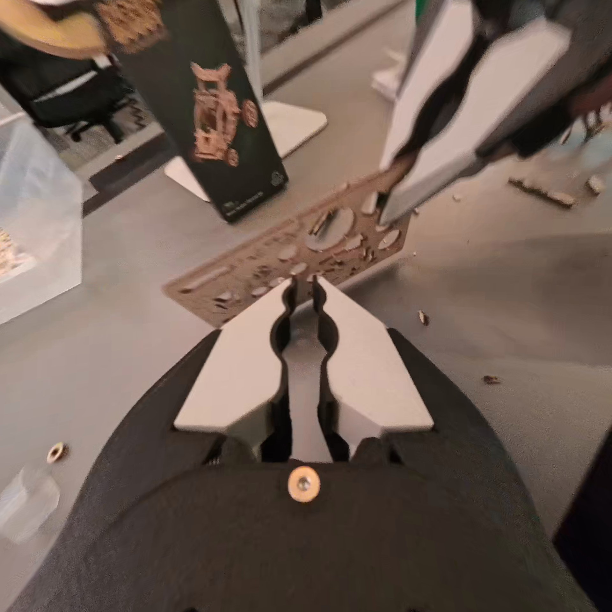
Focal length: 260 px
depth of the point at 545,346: 17.1 cm
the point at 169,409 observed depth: 6.7 cm
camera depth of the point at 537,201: 23.2 cm
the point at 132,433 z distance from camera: 6.1 cm
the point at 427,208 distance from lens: 25.5 cm
